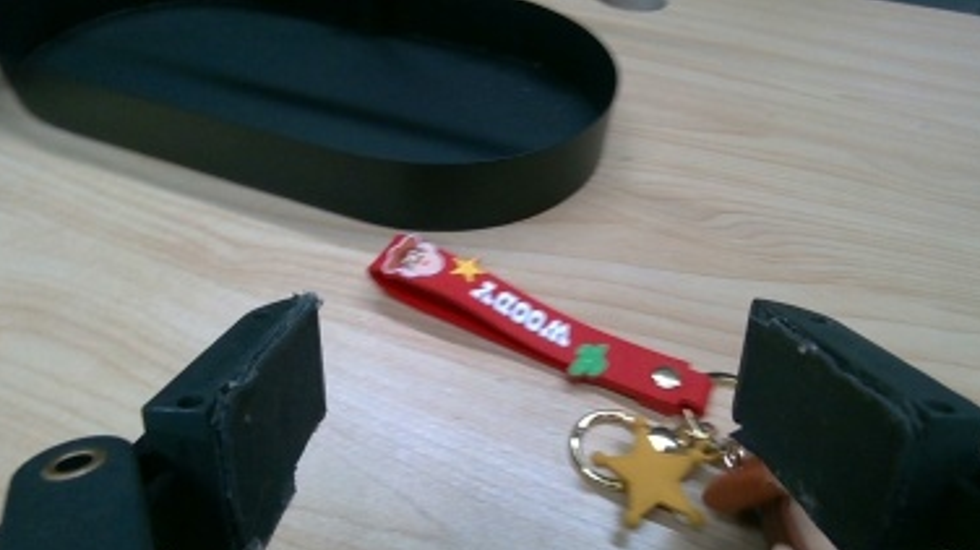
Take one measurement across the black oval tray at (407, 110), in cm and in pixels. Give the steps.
Physical span ≈ 24.9 cm
Edges: (35, 113), (605, 113)
Span in the image = 605 - 35 = 570 px
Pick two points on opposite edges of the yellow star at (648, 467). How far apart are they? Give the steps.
Physical span ≈ 2.3 cm
Edges: (647, 423), (650, 509)
Span in the image = √((650 - 647)² + (509 - 423)²) = 86 px
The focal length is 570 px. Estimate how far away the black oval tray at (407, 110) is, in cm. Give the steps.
Distance from the camera = focal length · physical span / span in the image = 570 · 24.9 / 570 = 24.9 cm
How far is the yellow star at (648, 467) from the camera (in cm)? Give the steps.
Distance from the camera = focal length · physical span / span in the image = 570 · 2.3 / 86 = 15.2 cm
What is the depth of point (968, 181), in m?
0.250
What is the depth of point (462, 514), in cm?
13.9
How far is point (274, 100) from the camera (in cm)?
26.2
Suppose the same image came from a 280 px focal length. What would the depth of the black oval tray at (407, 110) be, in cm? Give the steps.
Distance from the camera = focal length · physical span / span in the image = 280 · 24.9 / 570 = 12.2 cm
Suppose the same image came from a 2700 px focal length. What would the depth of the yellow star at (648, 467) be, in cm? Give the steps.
Distance from the camera = focal length · physical span / span in the image = 2700 · 2.3 / 86 = 72.2 cm
